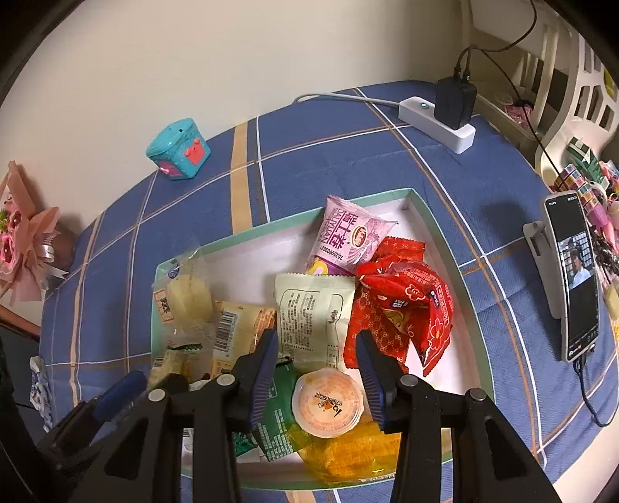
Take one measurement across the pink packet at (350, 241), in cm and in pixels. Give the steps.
Real span ~ 4.7 cm
Edges: (320, 228), (374, 252)
Span in the image = sqrt((374 - 320)**2 + (252 - 228)**2) = 59 px
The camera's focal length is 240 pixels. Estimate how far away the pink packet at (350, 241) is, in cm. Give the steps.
Distance from the camera = focal length * real span / span in the image = 240 * 4.7 / 59 = 19.1 cm
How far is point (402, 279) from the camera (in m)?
0.14
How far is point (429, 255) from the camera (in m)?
0.20
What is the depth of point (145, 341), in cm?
23.5
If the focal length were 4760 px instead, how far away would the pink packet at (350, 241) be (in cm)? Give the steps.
Distance from the camera = focal length * real span / span in the image = 4760 * 4.7 / 59 = 379.2 cm
